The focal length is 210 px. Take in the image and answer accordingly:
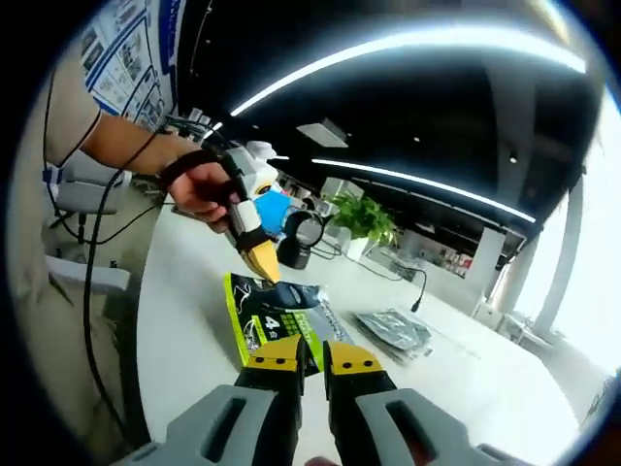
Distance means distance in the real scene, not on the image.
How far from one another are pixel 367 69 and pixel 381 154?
2327 mm

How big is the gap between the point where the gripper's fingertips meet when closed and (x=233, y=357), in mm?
102

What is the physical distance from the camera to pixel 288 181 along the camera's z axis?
589.8cm

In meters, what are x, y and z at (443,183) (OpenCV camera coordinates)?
(2.535, -1.170, 3.630)

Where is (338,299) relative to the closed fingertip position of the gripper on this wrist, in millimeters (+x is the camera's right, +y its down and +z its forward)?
(21, 64, 268)

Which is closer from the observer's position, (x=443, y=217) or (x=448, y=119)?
(x=448, y=119)

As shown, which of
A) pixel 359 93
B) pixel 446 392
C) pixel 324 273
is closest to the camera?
pixel 446 392

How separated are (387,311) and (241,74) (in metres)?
4.31

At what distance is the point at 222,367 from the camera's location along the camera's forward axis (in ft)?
0.42

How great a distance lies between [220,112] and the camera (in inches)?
182.26

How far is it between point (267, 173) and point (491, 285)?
605.9cm

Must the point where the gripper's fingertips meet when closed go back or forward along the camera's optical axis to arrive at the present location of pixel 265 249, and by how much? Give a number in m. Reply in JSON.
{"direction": "forward", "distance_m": 0.091}

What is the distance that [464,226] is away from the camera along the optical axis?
179.42 inches

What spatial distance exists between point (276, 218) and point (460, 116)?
8.547 feet

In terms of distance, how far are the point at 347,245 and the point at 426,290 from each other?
550 mm

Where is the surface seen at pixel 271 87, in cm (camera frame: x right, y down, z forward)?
(-86.8, -257.8, 272.5)

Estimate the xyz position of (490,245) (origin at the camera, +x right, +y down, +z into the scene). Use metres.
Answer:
(4.215, 0.150, 3.873)

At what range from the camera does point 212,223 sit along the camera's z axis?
0.757 feet

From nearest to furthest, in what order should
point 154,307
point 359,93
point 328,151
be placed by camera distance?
point 154,307 < point 359,93 < point 328,151

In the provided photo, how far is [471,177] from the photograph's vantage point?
287.4cm

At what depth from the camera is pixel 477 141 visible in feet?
6.53

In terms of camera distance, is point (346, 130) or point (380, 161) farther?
point (380, 161)

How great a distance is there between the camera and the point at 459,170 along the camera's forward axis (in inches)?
115.74

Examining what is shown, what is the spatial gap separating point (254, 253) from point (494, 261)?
566.5 cm

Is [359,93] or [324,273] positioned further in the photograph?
[359,93]

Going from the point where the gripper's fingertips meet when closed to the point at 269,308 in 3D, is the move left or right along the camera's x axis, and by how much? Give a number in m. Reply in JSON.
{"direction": "left", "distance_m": 0.064}

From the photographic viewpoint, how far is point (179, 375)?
0.317 feet
